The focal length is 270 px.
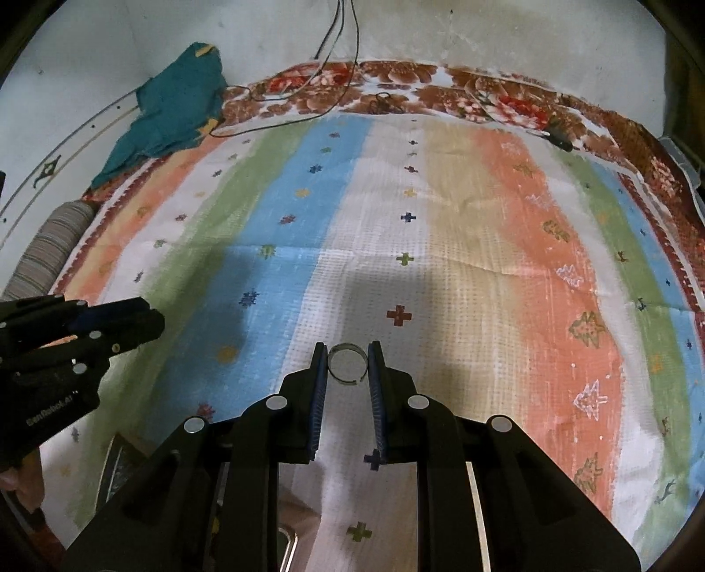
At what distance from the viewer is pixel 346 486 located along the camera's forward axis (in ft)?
0.479

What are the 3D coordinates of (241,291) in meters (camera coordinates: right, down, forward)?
(-0.109, 0.004, 0.253)

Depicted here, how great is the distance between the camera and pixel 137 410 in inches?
6.94

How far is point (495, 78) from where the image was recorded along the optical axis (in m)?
0.507

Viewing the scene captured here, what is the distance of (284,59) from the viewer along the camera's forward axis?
2.095ft

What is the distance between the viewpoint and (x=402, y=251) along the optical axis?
25.6 centimetres

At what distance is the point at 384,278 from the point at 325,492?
182mm

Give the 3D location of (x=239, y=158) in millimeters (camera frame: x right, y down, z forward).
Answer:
(-210, -240, 431)

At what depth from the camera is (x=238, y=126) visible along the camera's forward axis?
1.819ft

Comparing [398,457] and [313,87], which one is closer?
[398,457]

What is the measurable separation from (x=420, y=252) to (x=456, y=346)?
9.8 centimetres

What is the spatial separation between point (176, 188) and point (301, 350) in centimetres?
42.6

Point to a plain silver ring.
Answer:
[348, 361]

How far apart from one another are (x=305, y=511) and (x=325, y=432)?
0.064 m

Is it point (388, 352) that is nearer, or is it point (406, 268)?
point (388, 352)

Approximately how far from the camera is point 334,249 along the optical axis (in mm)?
268

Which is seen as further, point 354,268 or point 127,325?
point 354,268

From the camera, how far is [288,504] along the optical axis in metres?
0.141
